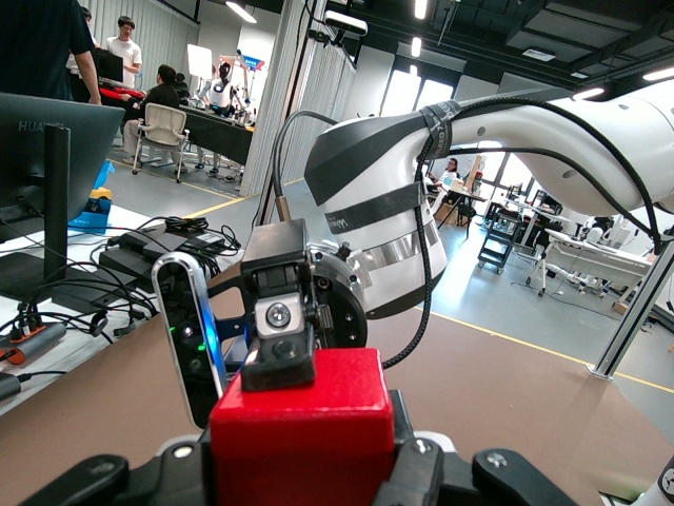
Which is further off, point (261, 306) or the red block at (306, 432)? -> Point (261, 306) lies farther out.
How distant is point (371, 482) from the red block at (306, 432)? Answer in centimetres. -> 2.3cm or so.
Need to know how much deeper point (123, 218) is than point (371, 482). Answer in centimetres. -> Roughly 127.5cm.
